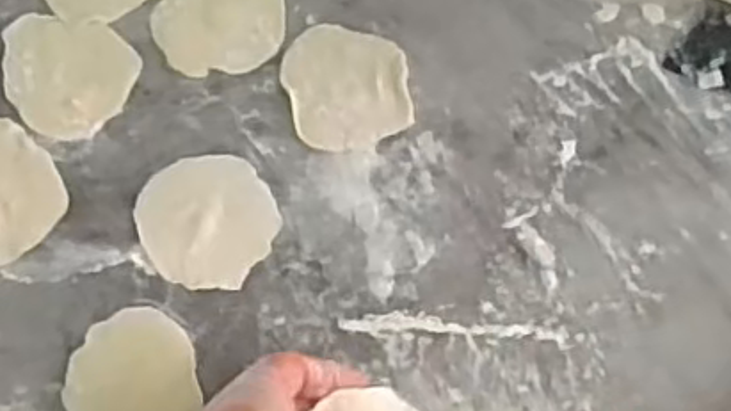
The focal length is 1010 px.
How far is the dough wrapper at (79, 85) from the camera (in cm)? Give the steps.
Edges: (1, 71), (141, 71)
True span ≈ 7.7 cm
Span in the image = 141 - 1 = 140 px
Distance = focal length · true span / span in the image = 1010 · 7.7 / 140 = 55.5 cm
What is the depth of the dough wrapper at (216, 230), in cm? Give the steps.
Edges: (134, 222), (281, 222)
True span ≈ 7.7 cm
Span in the image = 281 - 134 = 147 px
Distance = focal length · true span / span in the image = 1010 · 7.7 / 147 = 52.9 cm
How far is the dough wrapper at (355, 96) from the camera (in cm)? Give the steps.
Edges: (279, 82), (409, 82)
True span ≈ 7.0 cm
Span in the image = 409 - 279 = 130 px
Distance = focal length · true span / span in the image = 1010 · 7.0 / 130 = 54.4 cm
